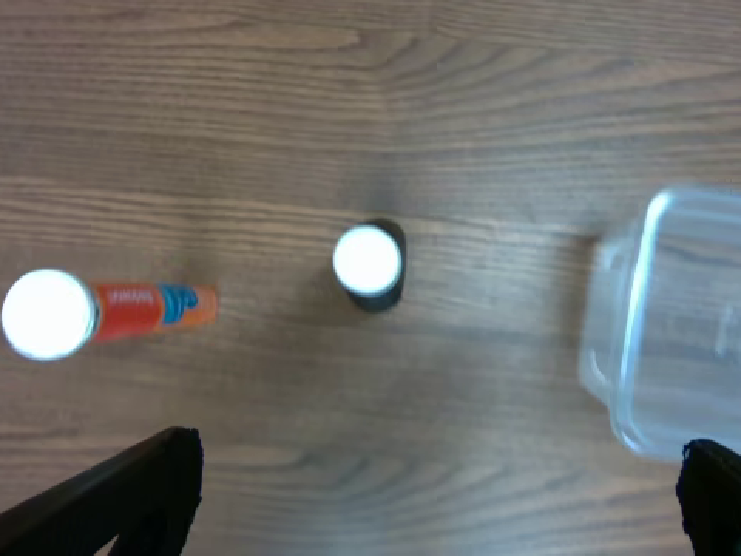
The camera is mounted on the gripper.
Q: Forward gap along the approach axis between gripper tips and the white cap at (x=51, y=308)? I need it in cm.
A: 10.0
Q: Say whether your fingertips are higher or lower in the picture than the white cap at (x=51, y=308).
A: lower
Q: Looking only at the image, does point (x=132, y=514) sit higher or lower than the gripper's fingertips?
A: lower
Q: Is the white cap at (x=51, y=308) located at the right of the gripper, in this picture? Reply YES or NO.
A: NO
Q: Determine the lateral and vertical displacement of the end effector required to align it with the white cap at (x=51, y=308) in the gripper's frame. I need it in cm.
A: left by 15.3 / down by 2.5
